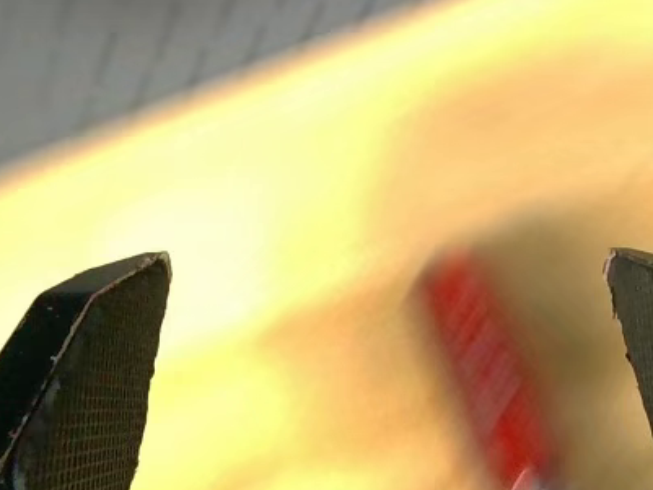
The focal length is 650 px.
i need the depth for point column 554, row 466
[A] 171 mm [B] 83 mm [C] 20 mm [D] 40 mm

A

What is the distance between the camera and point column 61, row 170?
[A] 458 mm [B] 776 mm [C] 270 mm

C

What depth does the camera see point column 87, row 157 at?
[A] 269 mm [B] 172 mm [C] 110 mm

A

